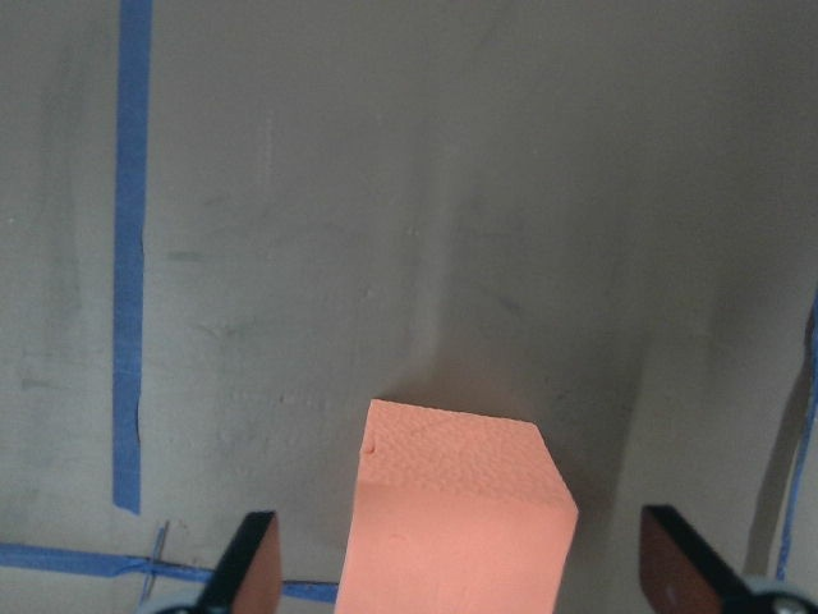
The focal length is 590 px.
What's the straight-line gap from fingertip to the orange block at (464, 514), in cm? 0.8
